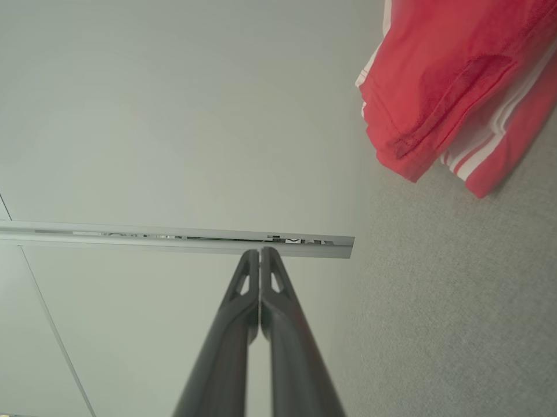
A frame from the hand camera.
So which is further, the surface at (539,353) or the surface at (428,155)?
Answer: surface at (428,155)
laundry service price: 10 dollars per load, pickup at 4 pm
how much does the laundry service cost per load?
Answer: it costs 10 dollars per load.
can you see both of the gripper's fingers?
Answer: yes, both fingers are in view.
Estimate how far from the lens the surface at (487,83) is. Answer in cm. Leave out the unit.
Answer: 18.1
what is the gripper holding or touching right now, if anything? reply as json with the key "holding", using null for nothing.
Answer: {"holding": null}
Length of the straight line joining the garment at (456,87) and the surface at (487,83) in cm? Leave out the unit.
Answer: 2.2
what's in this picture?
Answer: a red and white piece of fabric lies on a grey textured surface next to pale panels with a metallic strip running between them.
